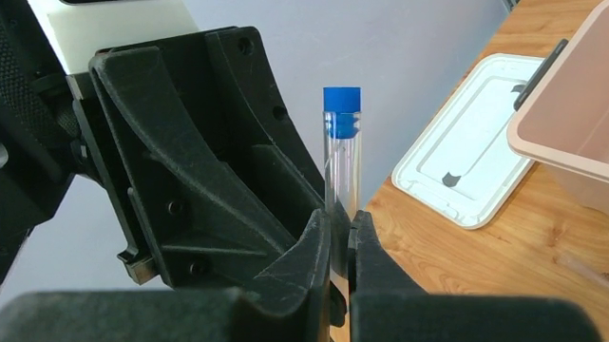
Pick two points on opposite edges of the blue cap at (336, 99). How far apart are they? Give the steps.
Real size: about 1.2 cm
Edges: (324, 99), (360, 99)
Size in pixels = 360 - 324 = 36 px
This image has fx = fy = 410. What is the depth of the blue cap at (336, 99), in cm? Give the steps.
Distance = focal length * real size / size in pixels = 410 * 1.2 / 36 = 13.7 cm
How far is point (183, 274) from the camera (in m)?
0.166
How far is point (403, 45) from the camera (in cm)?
74.0
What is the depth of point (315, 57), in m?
0.661
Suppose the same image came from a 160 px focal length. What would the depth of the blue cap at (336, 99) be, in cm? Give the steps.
Distance = focal length * real size / size in pixels = 160 * 1.2 / 36 = 5.3 cm
